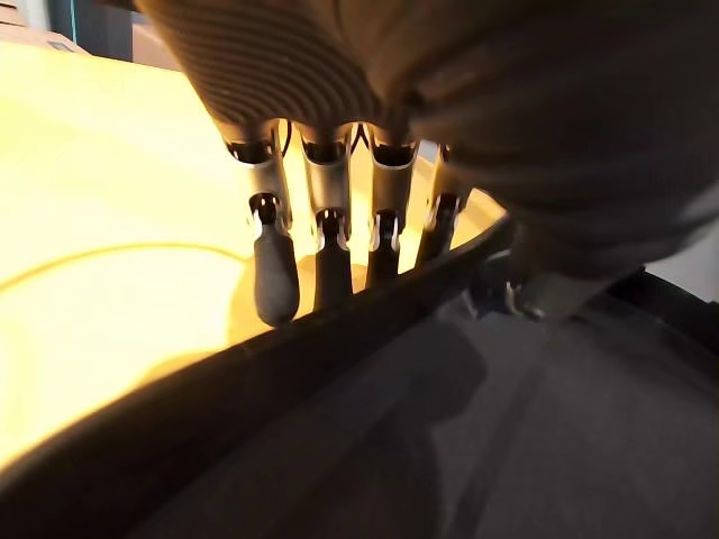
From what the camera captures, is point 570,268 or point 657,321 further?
point 657,321

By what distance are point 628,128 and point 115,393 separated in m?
0.116

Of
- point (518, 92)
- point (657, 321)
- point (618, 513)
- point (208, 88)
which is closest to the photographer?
point (518, 92)

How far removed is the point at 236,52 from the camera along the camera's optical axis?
55 millimetres

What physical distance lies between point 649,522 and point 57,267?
195mm

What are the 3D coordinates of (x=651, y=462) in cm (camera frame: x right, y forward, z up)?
(9.4, 11.2, -6.1)

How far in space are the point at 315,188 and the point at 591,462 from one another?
0.121 metres

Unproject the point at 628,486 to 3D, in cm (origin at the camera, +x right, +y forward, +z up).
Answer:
(8.0, 10.3, -6.3)

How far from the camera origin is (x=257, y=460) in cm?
7.2

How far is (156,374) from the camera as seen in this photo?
0.092 metres

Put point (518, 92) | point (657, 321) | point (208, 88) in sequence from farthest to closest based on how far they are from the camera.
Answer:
1. point (657, 321)
2. point (208, 88)
3. point (518, 92)

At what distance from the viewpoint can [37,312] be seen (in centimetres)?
9.2

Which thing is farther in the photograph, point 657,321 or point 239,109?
point 657,321

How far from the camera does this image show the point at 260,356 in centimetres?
6.4

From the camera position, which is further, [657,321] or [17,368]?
[657,321]

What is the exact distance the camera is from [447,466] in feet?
0.295

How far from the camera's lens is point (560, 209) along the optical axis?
5.7cm

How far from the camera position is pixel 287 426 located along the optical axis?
0.079 m

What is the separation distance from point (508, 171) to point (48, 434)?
0.354 ft

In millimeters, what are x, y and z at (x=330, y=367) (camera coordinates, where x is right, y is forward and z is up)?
(-10, 88, -23)

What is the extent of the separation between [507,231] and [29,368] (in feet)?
0.473

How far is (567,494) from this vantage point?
0.317ft

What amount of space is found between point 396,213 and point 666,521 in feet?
0.405
